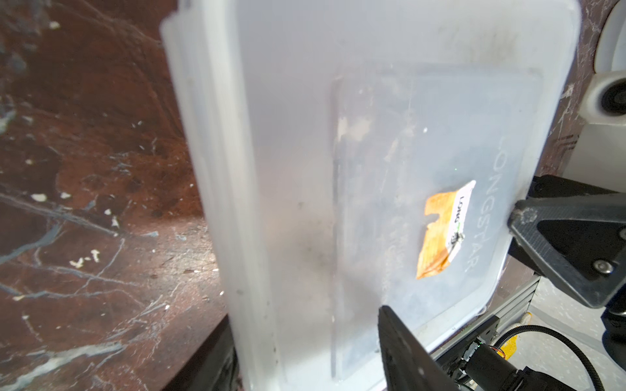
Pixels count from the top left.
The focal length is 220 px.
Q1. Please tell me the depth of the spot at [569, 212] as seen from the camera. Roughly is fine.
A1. 11 cm

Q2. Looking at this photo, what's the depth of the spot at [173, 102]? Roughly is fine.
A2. 10 cm

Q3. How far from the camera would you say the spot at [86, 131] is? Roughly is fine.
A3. 9 cm

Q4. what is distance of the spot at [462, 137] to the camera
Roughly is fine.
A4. 10 cm

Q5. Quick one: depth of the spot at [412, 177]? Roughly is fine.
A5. 9 cm

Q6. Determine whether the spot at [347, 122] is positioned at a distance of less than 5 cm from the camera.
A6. no

